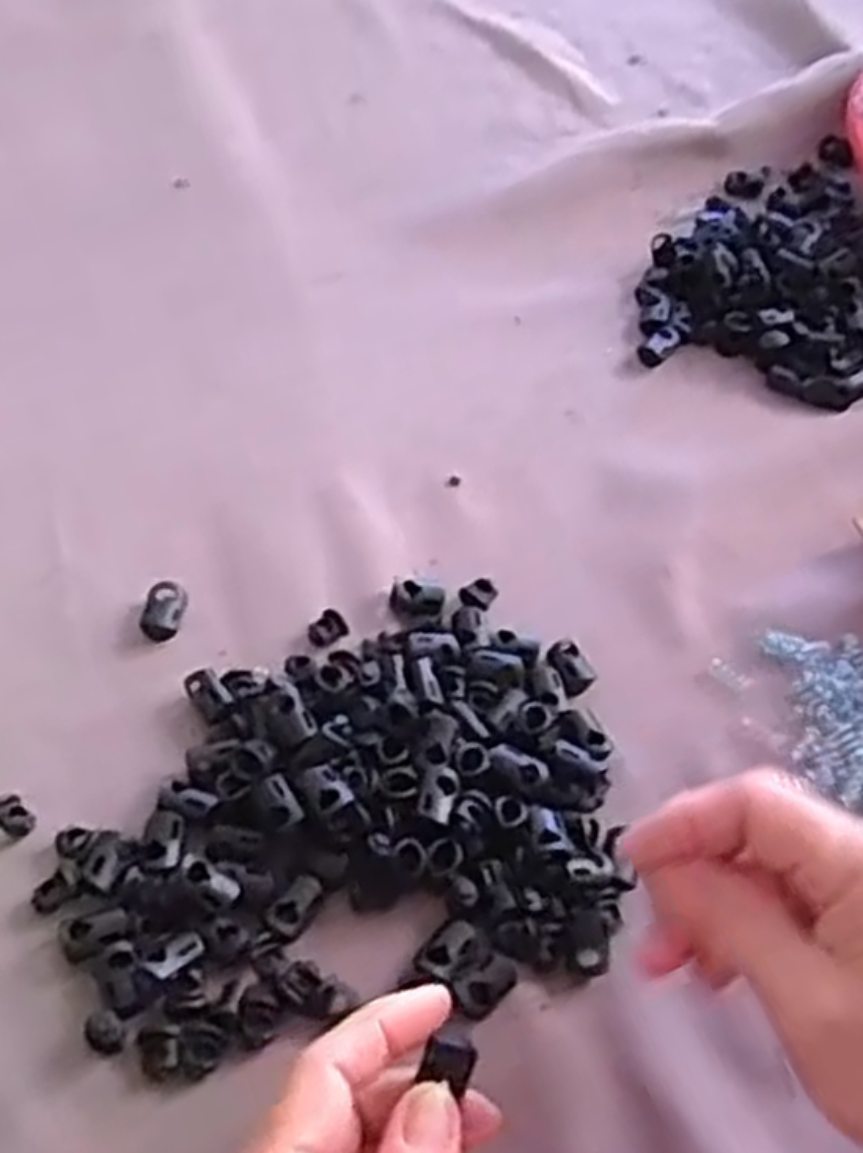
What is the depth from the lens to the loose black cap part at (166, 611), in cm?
43.5
